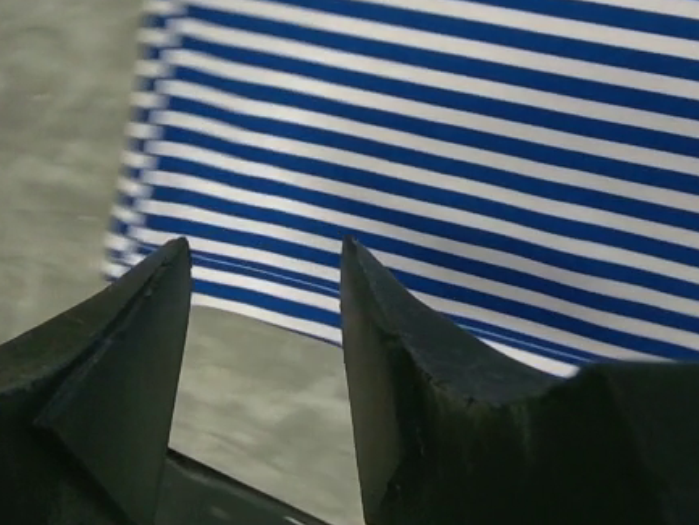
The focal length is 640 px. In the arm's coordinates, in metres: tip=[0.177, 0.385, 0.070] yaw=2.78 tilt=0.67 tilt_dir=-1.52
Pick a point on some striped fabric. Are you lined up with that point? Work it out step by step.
Striped fabric: at (472, 33)
Going straight down, the gripper lands at: (323, 195)
Error right in the image ≈ 0.041 m
Error up in the image ≈ 0.050 m
Image right, in the arm's axes = (cos(yaw), sin(yaw)) = (cos(2.78), sin(2.78)) = (-0.935, 0.354)
Image up, in the arm's axes = (-sin(yaw), cos(yaw)) = (-0.354, -0.935)
Move = error right * image right + error up * image up = 0.041 * (-0.935, 0.354) + 0.050 * (-0.354, -0.935) = (-0.056, -0.032) m
New position = tip + move = (0.177, 0.385) + (-0.056, -0.032) = (0.121, 0.353) m
Length of the move = sqrt((-0.056)^2 + (-0.032)^2) = 0.064 m
Lined up (within 0.02 m)? 0.064 >= 0.02, so no
